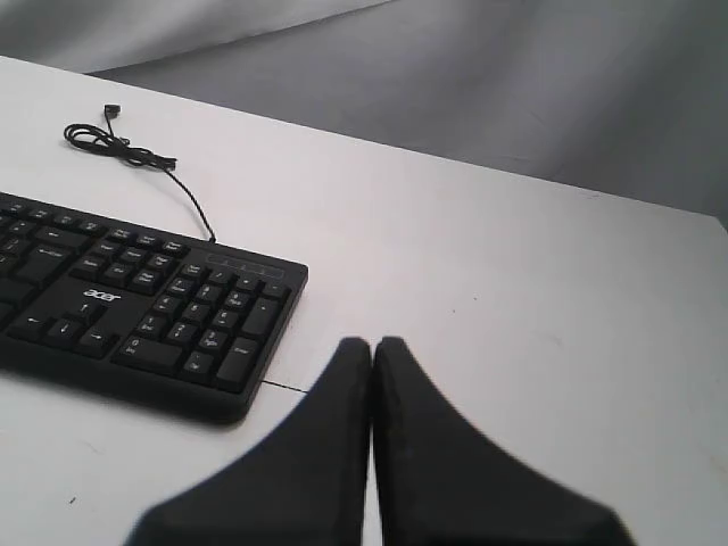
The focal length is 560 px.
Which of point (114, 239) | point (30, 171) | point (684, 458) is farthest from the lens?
point (30, 171)

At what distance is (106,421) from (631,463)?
0.30 m

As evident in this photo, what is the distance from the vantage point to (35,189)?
0.48m

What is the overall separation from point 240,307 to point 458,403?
0.15 meters

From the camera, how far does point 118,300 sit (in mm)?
349

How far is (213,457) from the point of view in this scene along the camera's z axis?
293 millimetres

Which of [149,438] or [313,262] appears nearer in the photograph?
[149,438]

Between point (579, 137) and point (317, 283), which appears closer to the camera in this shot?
point (317, 283)

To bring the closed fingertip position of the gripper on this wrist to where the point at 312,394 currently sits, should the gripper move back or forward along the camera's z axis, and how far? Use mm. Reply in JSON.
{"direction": "back", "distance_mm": 30}

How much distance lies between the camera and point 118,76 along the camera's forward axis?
98.0 cm

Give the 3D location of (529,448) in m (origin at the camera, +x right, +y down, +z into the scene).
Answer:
(0.099, 0.118, 0.337)

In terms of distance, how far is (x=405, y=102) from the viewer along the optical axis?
0.94 m

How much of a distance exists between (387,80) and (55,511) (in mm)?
794

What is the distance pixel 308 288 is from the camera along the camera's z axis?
0.43 meters

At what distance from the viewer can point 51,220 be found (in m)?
0.41

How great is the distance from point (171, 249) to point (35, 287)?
8.5 cm

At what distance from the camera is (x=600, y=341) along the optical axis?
0.43 meters

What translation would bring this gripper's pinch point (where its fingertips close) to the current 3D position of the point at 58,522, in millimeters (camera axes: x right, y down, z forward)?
(-138, 89, 133)

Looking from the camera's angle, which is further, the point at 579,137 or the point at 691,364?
the point at 579,137

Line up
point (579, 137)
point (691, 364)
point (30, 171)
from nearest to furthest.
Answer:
1. point (691, 364)
2. point (30, 171)
3. point (579, 137)

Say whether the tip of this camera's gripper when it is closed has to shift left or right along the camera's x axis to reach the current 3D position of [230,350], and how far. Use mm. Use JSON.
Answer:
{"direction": "left", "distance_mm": 79}

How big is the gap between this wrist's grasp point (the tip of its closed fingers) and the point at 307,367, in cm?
24.4

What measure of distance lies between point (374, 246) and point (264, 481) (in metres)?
0.43

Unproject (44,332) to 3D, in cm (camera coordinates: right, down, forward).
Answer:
(-17.9, 4.7, 31.9)

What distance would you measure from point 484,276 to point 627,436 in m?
0.17

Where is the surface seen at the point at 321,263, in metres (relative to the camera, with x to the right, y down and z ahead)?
(-0.034, 0.011, 0.457)

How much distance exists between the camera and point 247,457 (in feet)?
0.23
